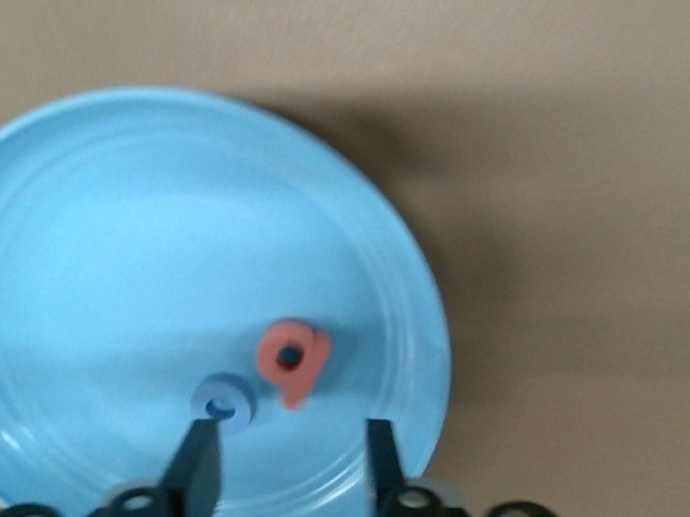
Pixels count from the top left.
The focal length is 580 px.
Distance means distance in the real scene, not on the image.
Calculate the distance from the spot at pixel x=347, y=504 to the spot at pixel x=300, y=153. -> ~0.139 metres
i need the depth for the spot at pixel x=482, y=466 -> ~0.243 metres
Could you estimate how far the spot at pixel x=111, y=206 is from the camera? -> ~0.209 metres
What's the depth to the spot at pixel x=282, y=291? -> ~0.216 metres
What's the depth of the spot at pixel x=464, y=207 in this frame? -> ~0.208 metres
Seen from the camera, which is farther off, the spot at pixel x=356, y=403 or the spot at pixel x=300, y=153? -> the spot at pixel x=356, y=403
